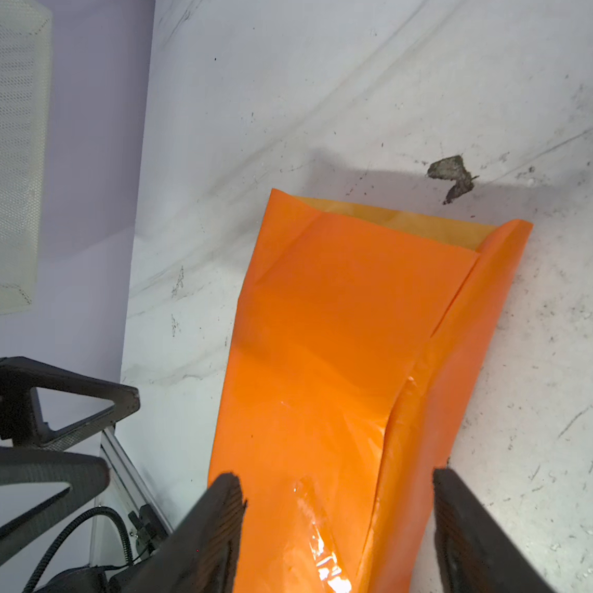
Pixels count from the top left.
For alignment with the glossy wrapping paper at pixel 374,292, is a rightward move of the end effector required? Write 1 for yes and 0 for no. 1
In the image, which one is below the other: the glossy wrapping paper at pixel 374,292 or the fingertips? The fingertips.
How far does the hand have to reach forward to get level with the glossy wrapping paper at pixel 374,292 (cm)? 9.5 centimeters.
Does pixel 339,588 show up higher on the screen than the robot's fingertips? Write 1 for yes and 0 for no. 0.
